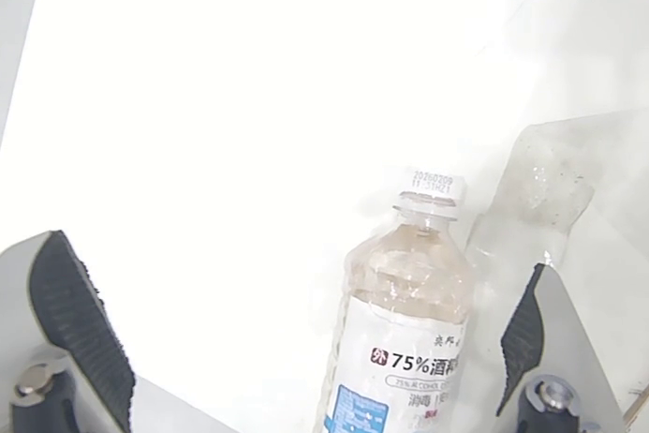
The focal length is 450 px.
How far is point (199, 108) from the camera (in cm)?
26.8
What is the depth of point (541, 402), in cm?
9.0
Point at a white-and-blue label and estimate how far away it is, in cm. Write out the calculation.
Location: (394, 371)
Endpoints: (334, 388), (438, 413)
Size in pixels = sqrt((438 - 334)^2 + (413 - 388)^2) = 107 px
Real size ≈ 5.0 cm
Depth = focal length * real size / size in pixels = 450 * 5.0 / 107 = 21.0 cm
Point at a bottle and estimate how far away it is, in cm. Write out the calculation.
Location: (407, 295)
Endpoints: (335, 337), (458, 362)
Size in pixels = sqrt((458 - 335)^2 + (362 - 337)^2) = 126 px
Real size ≈ 5.8 cm
Depth = focal length * real size / size in pixels = 450 * 5.8 / 126 = 20.7 cm
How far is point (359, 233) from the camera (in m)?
0.26
